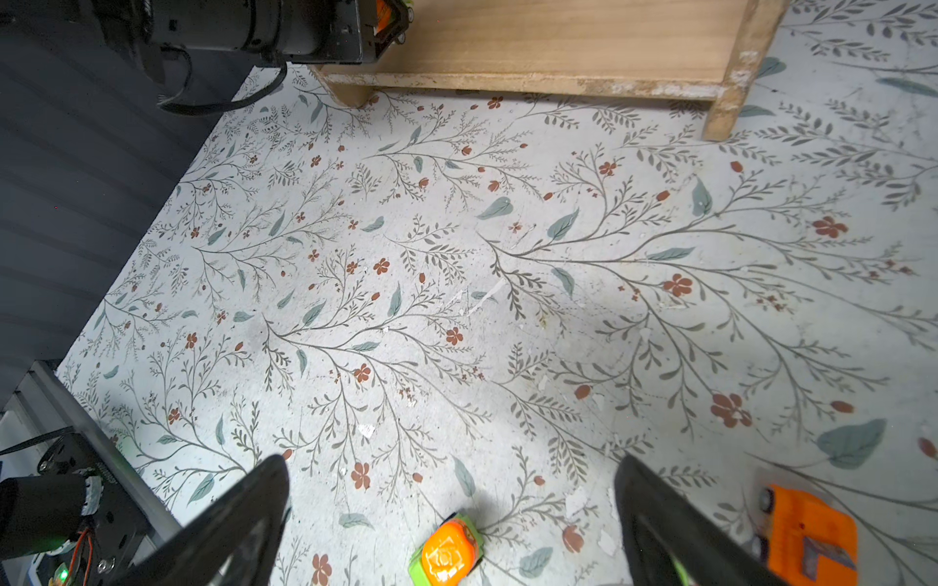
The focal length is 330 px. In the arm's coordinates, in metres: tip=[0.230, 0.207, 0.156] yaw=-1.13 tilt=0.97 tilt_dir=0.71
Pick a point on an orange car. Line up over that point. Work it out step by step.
Orange car: at (806, 537)
Spot straight below the gripper: (527, 463)
Error right in the picture: about 0.125 m
Error up in the picture: about -0.027 m
Picture right, in the arm's axes = (cos(yaw), sin(yaw)) = (cos(-1.13), sin(-1.13)) = (0.427, -0.904)
Picture up, in the arm's axes = (-sin(yaw), cos(yaw)) = (0.904, 0.427)
Move = error right * picture right + error up * picture up = 0.125 * (0.427, -0.904) + (-0.027) * (0.904, 0.427) = (0.029, -0.125) m
New position = tip + move = (0.230, 0.207) + (0.029, -0.125) = (0.259, 0.082) m
Distance to move = sqrt(0.029^2 + (-0.125)^2) = 0.128 m
Lined up already (within 0.02 m)? 0.128 >= 0.02, so no
